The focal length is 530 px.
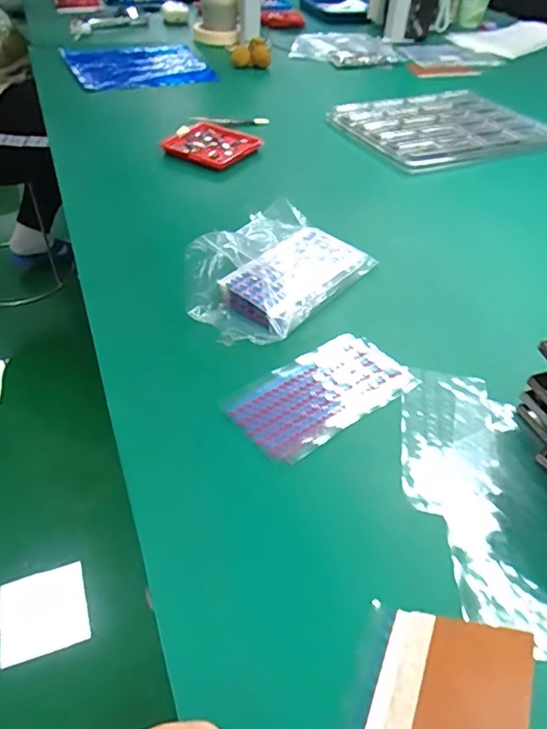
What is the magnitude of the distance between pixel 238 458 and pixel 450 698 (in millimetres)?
169

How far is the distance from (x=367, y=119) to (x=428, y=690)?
713 millimetres

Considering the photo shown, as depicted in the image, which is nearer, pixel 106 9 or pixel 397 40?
pixel 397 40

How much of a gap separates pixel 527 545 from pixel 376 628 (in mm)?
110

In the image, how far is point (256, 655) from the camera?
0.266m

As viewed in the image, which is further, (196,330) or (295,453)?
(196,330)

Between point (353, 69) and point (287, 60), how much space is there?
128 mm

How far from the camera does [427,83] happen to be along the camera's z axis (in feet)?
3.176

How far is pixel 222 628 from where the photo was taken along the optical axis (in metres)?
0.272

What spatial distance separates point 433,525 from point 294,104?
952mm

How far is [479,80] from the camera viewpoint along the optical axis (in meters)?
0.965

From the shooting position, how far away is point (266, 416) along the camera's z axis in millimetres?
370

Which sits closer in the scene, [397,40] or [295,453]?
[295,453]

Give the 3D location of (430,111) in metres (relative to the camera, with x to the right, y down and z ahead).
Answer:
(0.235, -0.380, 0.792)

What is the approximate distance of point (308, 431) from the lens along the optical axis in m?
0.362

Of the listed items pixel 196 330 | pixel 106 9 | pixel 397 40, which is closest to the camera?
pixel 196 330

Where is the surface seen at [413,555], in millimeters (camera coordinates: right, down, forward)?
(80, 109, 303)

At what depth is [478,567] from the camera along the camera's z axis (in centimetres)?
30.2

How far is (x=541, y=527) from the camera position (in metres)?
0.324

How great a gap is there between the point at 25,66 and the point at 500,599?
1.361 metres

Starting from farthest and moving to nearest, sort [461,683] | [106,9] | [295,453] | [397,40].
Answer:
[106,9] > [397,40] > [295,453] > [461,683]

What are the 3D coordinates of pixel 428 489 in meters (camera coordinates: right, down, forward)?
(0.098, 0.079, 0.336)

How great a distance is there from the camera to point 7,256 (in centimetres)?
156.7
